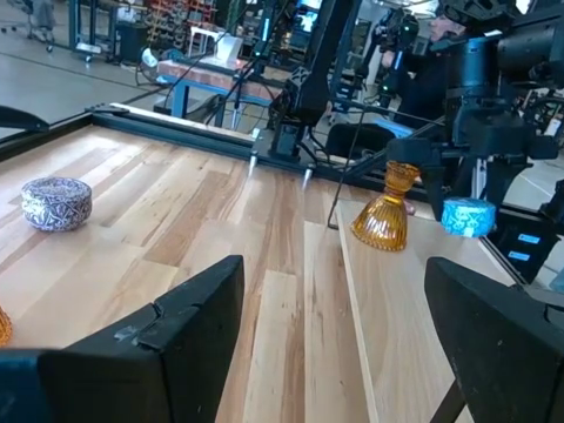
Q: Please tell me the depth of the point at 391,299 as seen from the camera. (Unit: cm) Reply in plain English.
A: 35.1 cm from the camera.
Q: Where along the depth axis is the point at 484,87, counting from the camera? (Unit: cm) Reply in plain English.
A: Looks like 41.1 cm.
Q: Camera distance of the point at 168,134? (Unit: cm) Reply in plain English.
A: The camera is 74.2 cm from the point at 168,134.
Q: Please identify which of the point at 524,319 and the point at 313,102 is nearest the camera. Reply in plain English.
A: Going with the point at 524,319.
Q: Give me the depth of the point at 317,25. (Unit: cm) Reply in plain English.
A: Its depth is about 63.9 cm.
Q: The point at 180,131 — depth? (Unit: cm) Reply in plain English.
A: It's about 77.8 cm away.
